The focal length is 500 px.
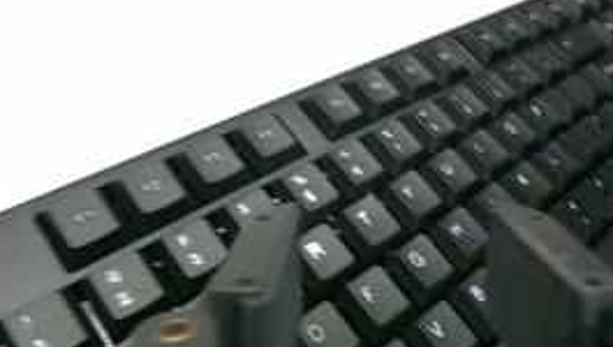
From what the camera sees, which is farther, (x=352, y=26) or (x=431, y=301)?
(x=352, y=26)

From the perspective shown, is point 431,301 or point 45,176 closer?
point 431,301

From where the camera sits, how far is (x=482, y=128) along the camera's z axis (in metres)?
0.188

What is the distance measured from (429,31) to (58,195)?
18.4cm

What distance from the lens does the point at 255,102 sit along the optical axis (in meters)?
0.199

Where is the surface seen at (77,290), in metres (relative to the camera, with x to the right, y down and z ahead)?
(-0.055, 0.029, 0.126)

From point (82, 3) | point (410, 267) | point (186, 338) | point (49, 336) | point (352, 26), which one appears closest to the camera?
point (186, 338)

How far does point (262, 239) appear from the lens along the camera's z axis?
0.089 m

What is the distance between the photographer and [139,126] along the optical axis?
18.2cm

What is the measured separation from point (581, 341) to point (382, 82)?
0.131m

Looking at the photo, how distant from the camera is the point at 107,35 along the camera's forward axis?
0.204 meters

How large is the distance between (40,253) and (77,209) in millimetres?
14

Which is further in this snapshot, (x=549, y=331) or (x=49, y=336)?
(x=49, y=336)

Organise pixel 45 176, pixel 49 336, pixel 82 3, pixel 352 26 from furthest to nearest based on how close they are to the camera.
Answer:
1. pixel 352 26
2. pixel 82 3
3. pixel 45 176
4. pixel 49 336

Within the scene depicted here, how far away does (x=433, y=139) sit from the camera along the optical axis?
17.3cm

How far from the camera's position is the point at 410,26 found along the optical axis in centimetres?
24.7

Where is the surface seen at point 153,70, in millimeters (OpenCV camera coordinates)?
(-57, -38, 198)

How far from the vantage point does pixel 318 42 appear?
22.7cm

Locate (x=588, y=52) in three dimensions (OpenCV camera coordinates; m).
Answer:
(0.131, -0.056, 0.224)

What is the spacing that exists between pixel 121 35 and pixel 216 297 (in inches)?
6.33

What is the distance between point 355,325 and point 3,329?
0.082 meters

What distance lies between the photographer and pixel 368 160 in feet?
0.529

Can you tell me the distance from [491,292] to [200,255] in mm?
74
